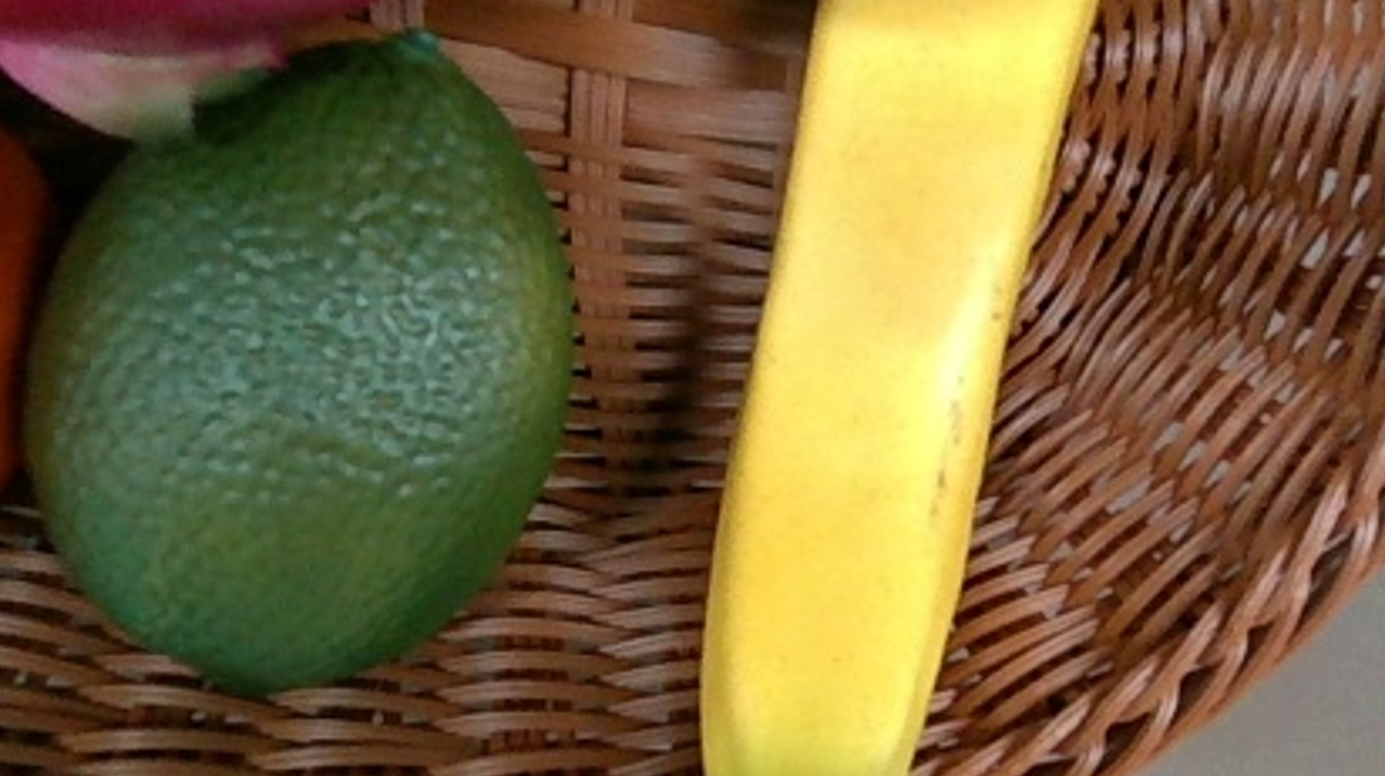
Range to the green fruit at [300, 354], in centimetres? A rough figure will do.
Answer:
15
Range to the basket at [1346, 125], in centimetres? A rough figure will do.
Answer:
18
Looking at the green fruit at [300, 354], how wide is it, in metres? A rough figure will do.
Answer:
0.07
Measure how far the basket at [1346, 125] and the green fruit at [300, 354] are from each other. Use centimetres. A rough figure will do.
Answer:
14
